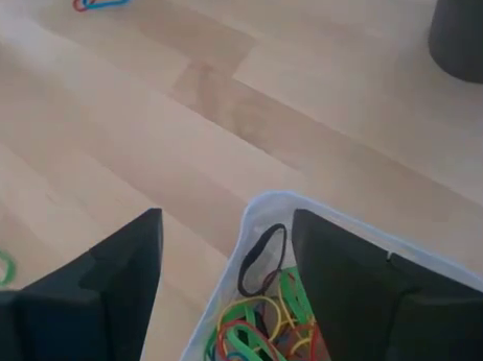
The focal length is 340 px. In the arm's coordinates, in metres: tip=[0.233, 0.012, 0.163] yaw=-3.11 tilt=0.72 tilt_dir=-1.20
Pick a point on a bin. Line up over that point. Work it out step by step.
Bin: at (277, 214)
Spot straight below the gripper: (271, 260)
Error right in the picture ≈ 0.007 m
Error up in the picture ≈ 0.037 m
Picture right, in the arm's axes = (cos(yaw), sin(yaw)) = (cos(-3.11), sin(-3.11)) = (-1.000, -0.032)
Picture up, in the arm's axes = (-sin(yaw), cos(yaw)) = (0.032, -1.000)
Move = error right × picture right + error up × picture up = 0.007 × (-1.000, -0.032) + 0.037 × (0.032, -1.000) = (-0.006, -0.037) m
Target = tip + move = (0.233, 0.012) + (-0.006, -0.037) = (0.227, -0.025) m
Distance to move = √((-0.006)² + (-0.037)²) = 0.037 m
Lined up to begin with (within 0.02 m)? 0.037 ≥ 0.02, so no
